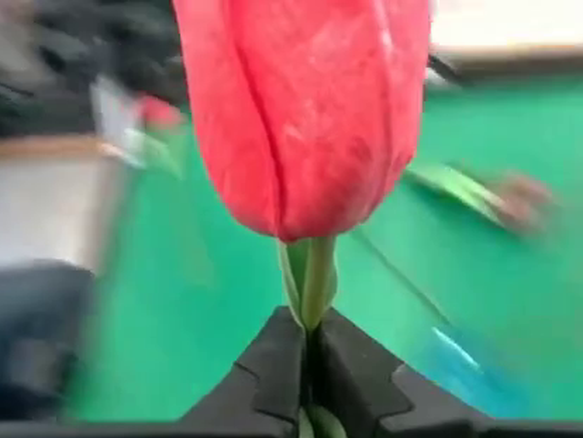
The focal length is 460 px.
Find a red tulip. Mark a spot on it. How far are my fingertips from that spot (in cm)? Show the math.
Where the fingertips would meet: pixel (302, 327), depth ≈ 10.9 cm
Red tulip: pixel (304, 68), depth ≈ 7.6 cm
Forward = object depth - fingertip depth = 7.6 - 10.9 = -3.3 cm
Right of the fingertips ≈ -0.3 cm
Down from the fingertips ≈ -4.9 cm
Straight-line distance = √(forward² + right² + down²) = √((-3.3)² + (-0.3)² + (-4.9)²) = 5.9 cm
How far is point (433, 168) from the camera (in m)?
0.564
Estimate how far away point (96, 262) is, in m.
0.529
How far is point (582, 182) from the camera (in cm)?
52.9
